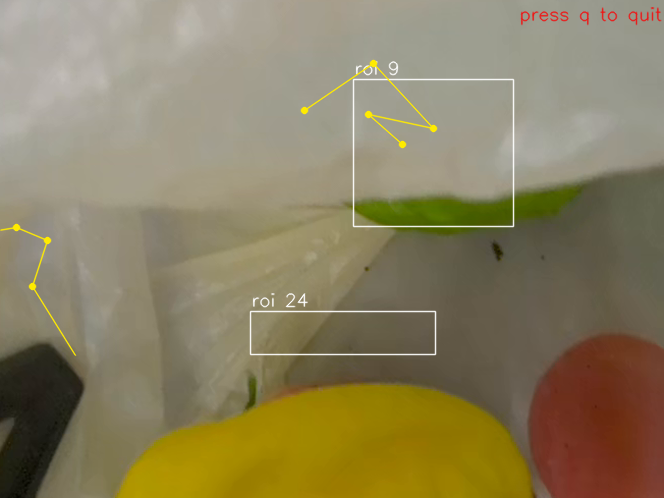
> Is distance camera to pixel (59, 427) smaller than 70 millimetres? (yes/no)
no
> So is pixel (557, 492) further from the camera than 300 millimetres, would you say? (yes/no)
no
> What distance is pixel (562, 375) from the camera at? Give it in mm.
That's 156 millimetres.
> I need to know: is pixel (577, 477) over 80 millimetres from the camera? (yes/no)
yes
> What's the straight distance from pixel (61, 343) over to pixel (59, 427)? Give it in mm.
My estimate is 18 millimetres.
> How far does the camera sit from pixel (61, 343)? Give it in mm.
Depth: 159 millimetres.
